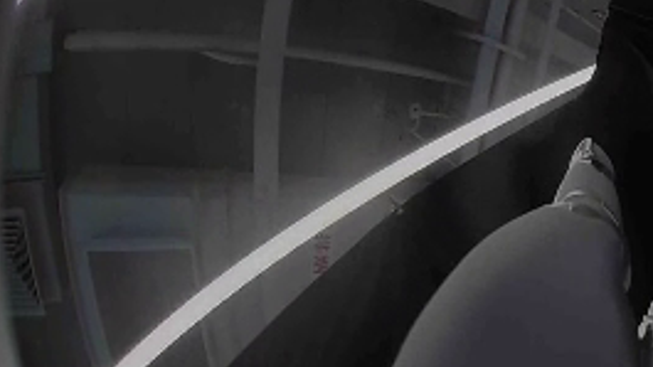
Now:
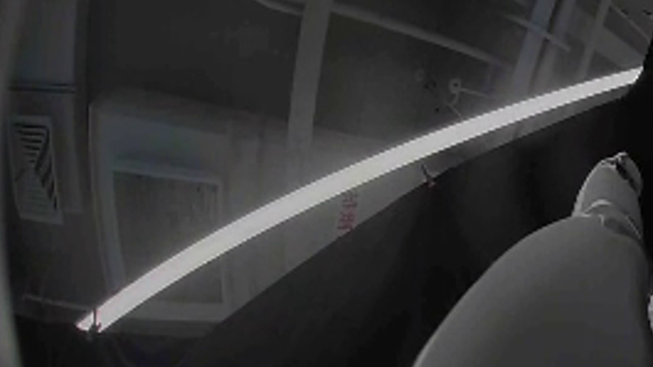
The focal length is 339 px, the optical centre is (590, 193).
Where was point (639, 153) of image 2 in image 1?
[604, 143]
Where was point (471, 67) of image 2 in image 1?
[429, 90]
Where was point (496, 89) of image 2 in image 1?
[456, 108]
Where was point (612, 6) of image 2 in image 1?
[563, 7]
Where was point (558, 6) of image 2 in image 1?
[509, 16]
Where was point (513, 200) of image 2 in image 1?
[480, 214]
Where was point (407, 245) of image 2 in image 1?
[383, 274]
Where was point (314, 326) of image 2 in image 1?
out of view
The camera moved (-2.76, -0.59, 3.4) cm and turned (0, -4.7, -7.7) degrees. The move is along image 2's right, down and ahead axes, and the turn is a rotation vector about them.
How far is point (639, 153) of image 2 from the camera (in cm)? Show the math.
Same point in image 1: (604, 143)
Lens distortion: too large to triangulate
Depth by eye ≈ 114.6 cm
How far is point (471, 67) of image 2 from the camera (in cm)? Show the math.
Same point in image 1: (429, 90)
Lens distortion: too large to triangulate
Depth by eye ≈ 266.1 cm
